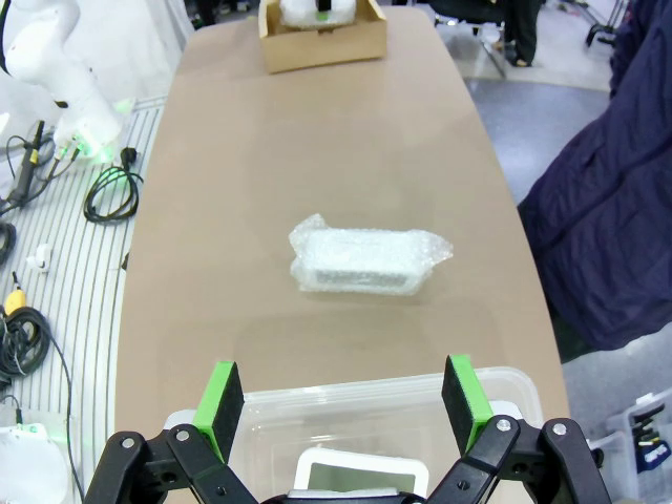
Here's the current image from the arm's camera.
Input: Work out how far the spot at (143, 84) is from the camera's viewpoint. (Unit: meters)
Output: about 1.767 meters
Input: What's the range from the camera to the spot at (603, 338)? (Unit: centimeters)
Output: about 56.3 centimeters
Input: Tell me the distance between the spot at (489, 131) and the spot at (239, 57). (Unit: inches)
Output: about 58.8 inches
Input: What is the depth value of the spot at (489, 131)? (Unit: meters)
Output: about 1.814 meters
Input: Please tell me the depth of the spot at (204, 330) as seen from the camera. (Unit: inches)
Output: about 18.8 inches
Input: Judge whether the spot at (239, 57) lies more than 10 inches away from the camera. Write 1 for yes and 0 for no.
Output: 1
